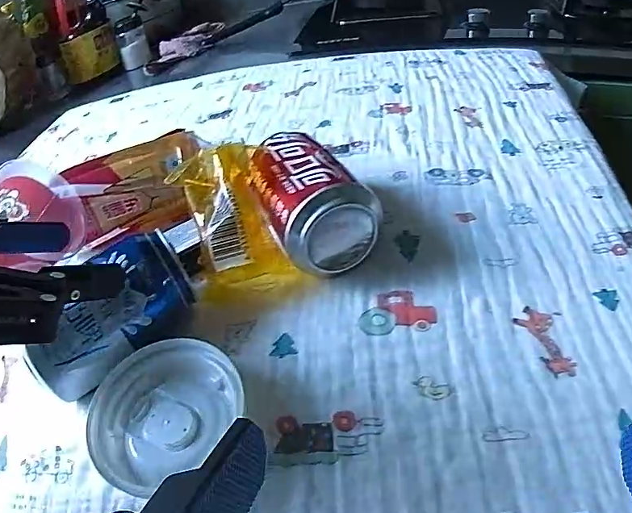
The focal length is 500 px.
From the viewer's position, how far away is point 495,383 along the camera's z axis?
238mm

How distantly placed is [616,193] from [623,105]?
0.459 meters

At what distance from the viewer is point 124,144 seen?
589mm

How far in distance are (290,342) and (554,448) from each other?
158 mm

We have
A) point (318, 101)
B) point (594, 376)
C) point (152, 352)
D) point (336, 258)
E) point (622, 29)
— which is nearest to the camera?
point (594, 376)

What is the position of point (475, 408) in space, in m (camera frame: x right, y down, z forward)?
(0.077, 0.076, 0.229)

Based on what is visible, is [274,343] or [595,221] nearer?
[274,343]

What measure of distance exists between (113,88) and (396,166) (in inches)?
27.23

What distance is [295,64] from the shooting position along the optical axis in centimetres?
68.1

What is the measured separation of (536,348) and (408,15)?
778 mm

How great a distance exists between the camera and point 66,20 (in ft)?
2.751

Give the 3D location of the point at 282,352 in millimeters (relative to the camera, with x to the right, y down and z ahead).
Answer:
(-21, 54, 284)

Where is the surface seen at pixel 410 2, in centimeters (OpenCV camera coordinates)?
(15.2, -47.9, 83.8)

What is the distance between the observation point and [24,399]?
0.299 metres

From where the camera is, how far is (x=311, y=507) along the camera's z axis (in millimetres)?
209

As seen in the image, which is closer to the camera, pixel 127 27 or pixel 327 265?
pixel 327 265

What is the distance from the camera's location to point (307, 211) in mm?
287

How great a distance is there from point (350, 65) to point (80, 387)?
526 mm

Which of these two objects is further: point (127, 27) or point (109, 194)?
point (127, 27)

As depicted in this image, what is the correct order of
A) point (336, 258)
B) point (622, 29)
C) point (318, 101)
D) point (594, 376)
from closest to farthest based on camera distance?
point (594, 376) → point (336, 258) → point (318, 101) → point (622, 29)

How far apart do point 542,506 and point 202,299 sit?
236 millimetres

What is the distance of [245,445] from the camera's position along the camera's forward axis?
4.29 inches

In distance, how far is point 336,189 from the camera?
288 millimetres
